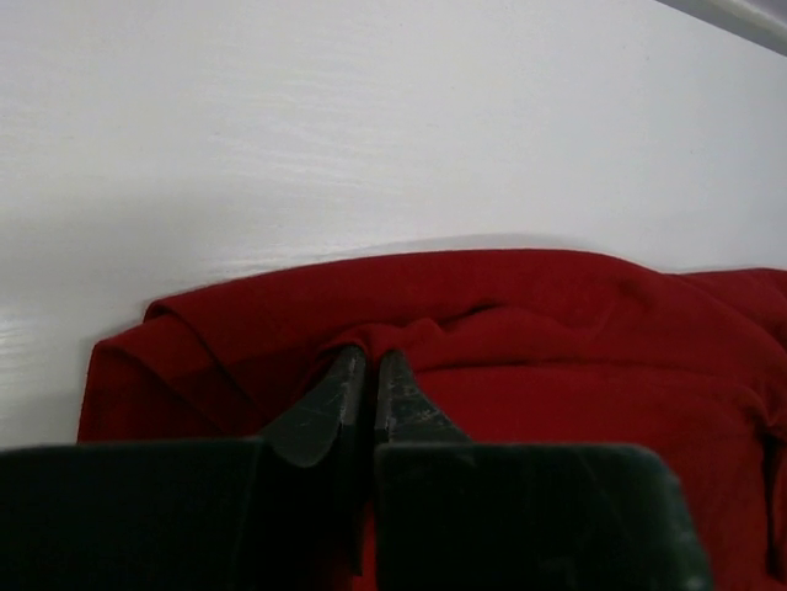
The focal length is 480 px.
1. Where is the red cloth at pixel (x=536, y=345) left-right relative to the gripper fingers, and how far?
6.2 centimetres right
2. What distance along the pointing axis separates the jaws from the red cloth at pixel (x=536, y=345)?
2.7 centimetres
